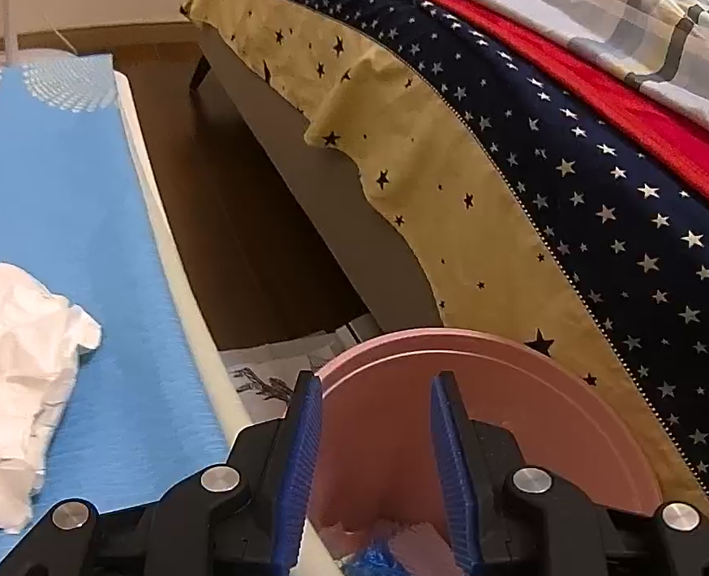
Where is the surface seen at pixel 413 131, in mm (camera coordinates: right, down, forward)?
(52, -139, 430)

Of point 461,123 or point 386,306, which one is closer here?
point 461,123

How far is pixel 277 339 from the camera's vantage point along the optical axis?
68.6cm

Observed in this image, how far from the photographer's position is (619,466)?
0.29m

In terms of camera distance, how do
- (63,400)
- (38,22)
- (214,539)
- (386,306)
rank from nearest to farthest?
(214,539)
(63,400)
(386,306)
(38,22)

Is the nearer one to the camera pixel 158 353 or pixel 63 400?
pixel 63 400

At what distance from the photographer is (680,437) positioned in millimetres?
262

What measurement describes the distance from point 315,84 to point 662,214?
455 mm

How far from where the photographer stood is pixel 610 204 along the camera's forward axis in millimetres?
271

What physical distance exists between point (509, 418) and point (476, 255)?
0.429ft

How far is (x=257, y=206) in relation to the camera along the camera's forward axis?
2.971 feet

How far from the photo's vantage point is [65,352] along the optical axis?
19.5 centimetres

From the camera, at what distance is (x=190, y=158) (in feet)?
3.20

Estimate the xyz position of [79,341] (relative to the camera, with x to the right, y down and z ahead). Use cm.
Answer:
(-12.9, 2.7, 21.0)

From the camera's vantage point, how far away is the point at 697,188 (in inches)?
9.67

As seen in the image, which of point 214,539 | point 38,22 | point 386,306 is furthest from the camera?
point 38,22

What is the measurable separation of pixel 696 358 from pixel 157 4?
5.132 feet

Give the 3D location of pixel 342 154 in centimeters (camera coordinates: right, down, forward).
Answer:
(-1.4, -15.0, 54.9)

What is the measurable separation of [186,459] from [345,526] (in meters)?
0.29

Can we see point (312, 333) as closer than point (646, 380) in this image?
No

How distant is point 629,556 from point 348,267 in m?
0.53

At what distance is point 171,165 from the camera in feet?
3.10

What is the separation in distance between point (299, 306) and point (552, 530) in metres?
0.69
